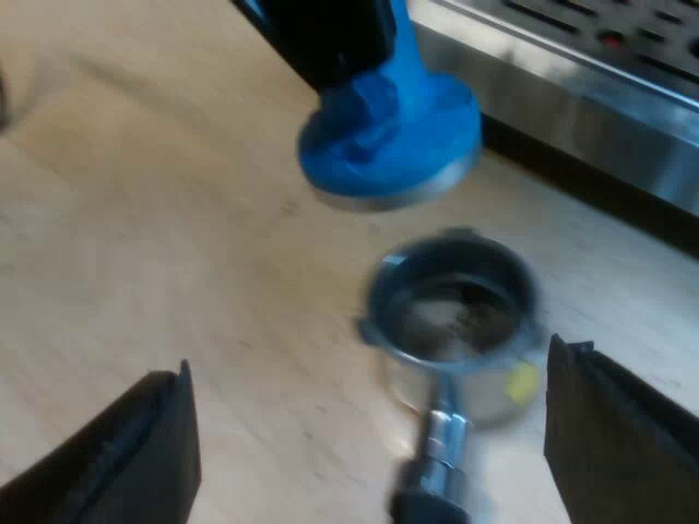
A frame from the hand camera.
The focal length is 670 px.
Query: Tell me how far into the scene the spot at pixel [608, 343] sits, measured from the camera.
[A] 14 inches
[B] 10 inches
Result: [B] 10 inches
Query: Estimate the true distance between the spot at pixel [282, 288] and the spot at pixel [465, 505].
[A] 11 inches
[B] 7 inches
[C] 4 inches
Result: [C] 4 inches
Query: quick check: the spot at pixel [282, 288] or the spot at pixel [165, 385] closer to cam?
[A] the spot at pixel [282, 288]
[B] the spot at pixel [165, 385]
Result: [B] the spot at pixel [165, 385]
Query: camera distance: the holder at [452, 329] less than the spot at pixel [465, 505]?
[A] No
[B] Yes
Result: [A] No
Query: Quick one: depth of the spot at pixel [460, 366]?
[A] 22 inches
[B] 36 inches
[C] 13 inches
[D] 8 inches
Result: [D] 8 inches
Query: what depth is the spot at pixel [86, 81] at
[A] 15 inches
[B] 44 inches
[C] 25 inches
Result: [A] 15 inches
